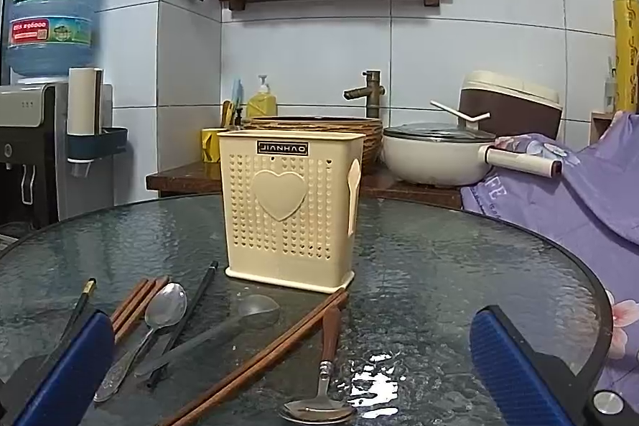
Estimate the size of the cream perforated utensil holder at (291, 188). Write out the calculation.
True size ≈ 16.0 cm
Opposite edges: (282, 285), (291, 130)
Apparent size = √((291 − 282)² + (285 − 130)²) = 155 px
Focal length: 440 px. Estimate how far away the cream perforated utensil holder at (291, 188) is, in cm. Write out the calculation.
Depth = focal length × true size ÷ apparent size = 440 × 16.0 ÷ 155 = 45.4 cm
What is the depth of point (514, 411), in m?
0.082
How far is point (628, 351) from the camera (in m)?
0.492
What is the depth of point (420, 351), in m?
0.320
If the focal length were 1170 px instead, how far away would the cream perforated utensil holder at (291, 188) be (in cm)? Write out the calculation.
Depth = focal length × true size ÷ apparent size = 1170 × 16.0 ÷ 155 = 120.8 cm
